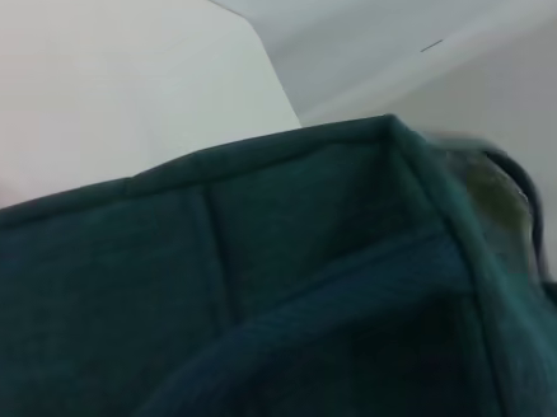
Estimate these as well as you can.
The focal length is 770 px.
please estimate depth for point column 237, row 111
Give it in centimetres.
68.2 cm
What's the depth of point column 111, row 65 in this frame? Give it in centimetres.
50.9 cm
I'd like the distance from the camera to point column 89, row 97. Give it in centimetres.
46.6 cm
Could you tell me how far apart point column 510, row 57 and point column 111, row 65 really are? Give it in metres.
1.046 m
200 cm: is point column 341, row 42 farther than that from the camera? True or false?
False
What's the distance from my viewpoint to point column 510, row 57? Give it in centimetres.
139.1 cm
